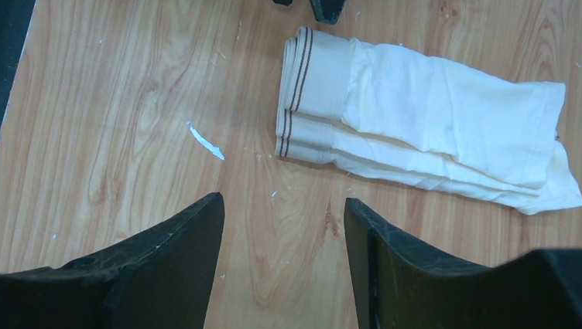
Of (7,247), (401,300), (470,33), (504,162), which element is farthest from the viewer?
(470,33)

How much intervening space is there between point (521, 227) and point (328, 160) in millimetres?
175

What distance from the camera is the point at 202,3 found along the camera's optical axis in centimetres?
21.8

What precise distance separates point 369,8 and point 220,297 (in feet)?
0.75

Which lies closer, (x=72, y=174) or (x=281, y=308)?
(x=72, y=174)

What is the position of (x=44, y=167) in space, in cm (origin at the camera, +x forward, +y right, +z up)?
(19.1, -14.2, -0.2)

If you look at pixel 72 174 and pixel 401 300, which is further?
pixel 72 174

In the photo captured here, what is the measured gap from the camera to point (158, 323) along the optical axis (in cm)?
8.2

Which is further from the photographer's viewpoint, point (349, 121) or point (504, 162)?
point (504, 162)

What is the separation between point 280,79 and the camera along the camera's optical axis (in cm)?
22.7

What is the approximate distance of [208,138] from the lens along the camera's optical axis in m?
0.21

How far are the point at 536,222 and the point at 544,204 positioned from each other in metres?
0.03

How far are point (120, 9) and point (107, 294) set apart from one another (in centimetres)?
20.3

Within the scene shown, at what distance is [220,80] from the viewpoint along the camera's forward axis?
21.7 centimetres

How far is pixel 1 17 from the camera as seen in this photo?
7.64 inches

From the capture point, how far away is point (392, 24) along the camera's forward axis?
0.25m

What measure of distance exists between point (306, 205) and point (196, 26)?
13.8 centimetres

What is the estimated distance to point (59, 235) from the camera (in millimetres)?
190

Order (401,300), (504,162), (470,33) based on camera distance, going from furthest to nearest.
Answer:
(470,33)
(504,162)
(401,300)

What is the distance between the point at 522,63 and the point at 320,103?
197 millimetres

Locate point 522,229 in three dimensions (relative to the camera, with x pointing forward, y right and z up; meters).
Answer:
(0.262, 0.186, -0.053)

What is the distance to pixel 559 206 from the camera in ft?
0.82

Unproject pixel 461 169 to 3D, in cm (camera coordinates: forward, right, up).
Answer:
(23.5, 12.3, -0.4)
